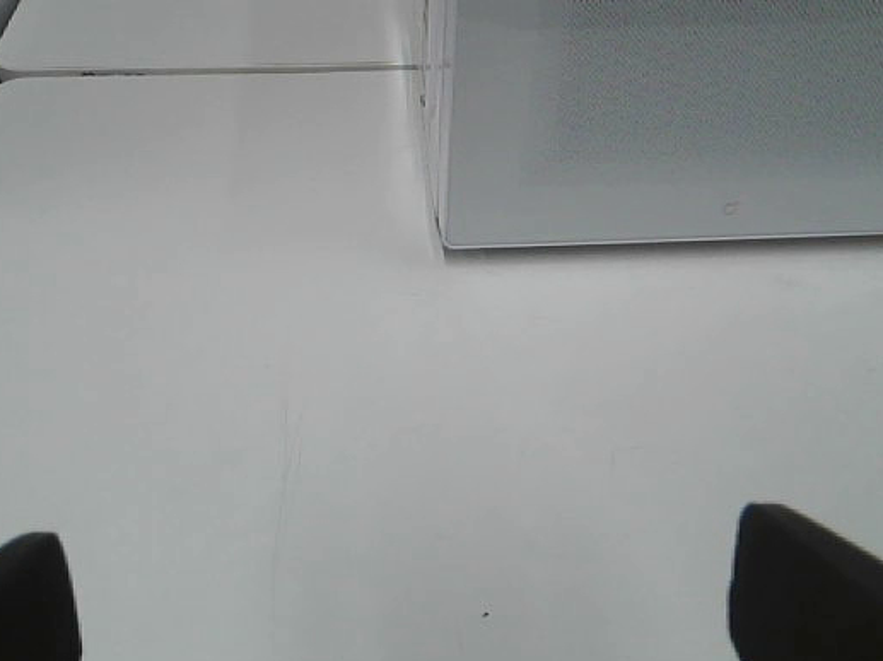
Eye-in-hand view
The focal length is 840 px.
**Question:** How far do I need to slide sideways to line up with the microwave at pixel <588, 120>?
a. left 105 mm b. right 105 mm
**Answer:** b

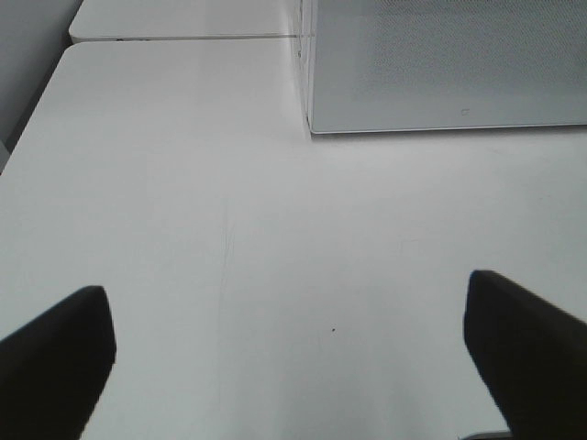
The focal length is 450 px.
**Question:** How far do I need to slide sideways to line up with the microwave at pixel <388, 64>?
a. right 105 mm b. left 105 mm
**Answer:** a

